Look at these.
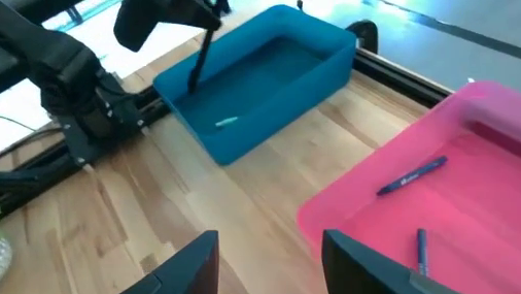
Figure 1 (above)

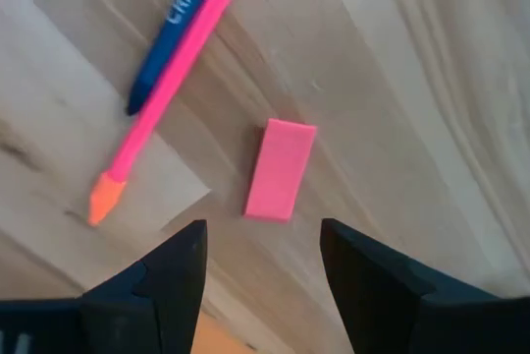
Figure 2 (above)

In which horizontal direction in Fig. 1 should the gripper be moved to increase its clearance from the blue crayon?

Left.

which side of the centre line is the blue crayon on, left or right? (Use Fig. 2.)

Left.

